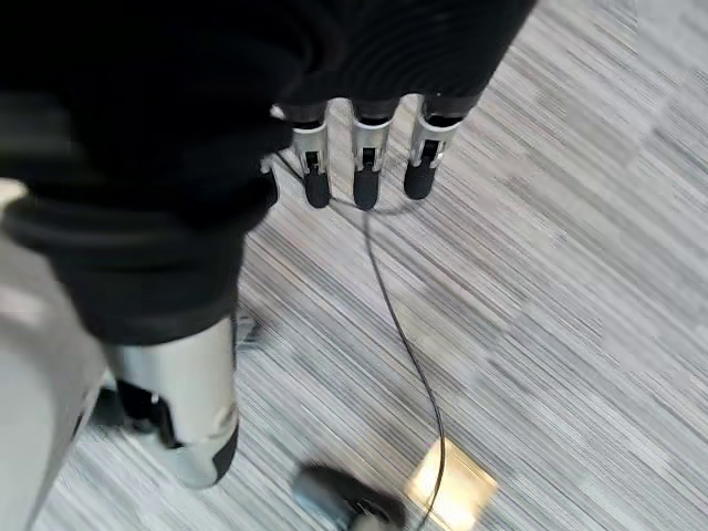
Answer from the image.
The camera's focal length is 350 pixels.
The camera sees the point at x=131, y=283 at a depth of 9.9 cm.
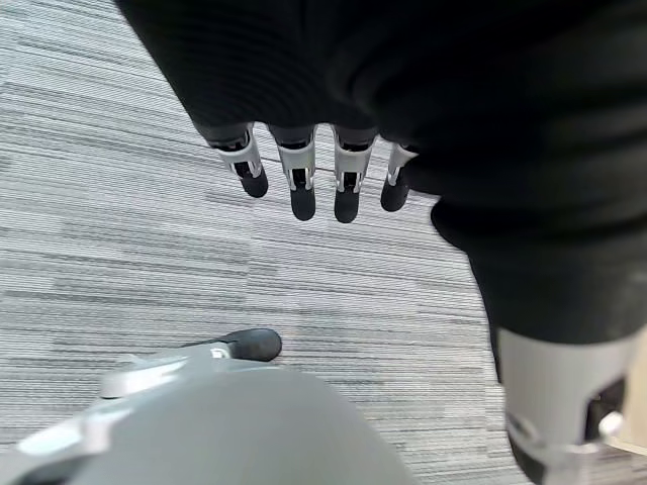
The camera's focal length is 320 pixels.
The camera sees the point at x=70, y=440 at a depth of 18.1 cm.
